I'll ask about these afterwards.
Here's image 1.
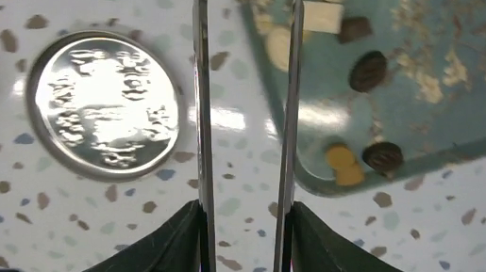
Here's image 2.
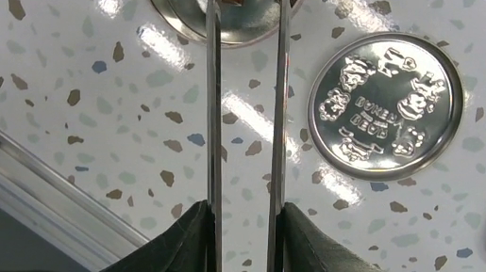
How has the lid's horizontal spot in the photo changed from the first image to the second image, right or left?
Right
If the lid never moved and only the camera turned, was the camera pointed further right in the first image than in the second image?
Yes
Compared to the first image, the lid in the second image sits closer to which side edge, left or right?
Right
